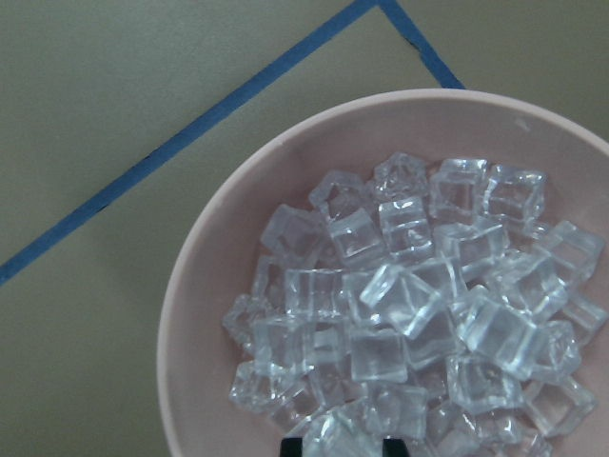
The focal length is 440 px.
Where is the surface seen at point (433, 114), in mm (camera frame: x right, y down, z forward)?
(50, -44, 174)

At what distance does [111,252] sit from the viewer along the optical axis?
0.885ft

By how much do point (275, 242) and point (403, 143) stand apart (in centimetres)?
7.6

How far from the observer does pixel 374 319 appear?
18.5 cm

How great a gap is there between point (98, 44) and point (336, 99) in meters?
0.15

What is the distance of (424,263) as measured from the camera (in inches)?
7.84

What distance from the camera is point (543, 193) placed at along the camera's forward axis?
0.640 feet

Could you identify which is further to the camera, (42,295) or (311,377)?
(42,295)

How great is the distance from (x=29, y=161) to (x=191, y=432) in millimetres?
207

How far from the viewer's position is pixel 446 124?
0.591 feet

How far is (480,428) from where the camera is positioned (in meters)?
0.20

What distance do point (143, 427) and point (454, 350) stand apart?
0.618 feet

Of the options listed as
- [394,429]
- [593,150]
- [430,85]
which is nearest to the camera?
[593,150]

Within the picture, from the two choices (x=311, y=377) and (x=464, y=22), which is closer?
(x=311, y=377)

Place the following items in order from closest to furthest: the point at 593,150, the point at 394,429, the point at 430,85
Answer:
the point at 593,150 < the point at 394,429 < the point at 430,85

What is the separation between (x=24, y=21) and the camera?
0.28 meters

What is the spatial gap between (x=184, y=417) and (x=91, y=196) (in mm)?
163

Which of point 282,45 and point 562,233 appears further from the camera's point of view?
point 282,45

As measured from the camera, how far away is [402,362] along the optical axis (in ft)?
0.63

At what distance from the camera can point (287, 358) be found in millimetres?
201

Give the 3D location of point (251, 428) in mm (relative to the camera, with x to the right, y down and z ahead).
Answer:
(-25, 94, 205)

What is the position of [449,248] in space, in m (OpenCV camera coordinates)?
(0.066, 0.010, 0.201)

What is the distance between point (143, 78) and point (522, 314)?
247 mm
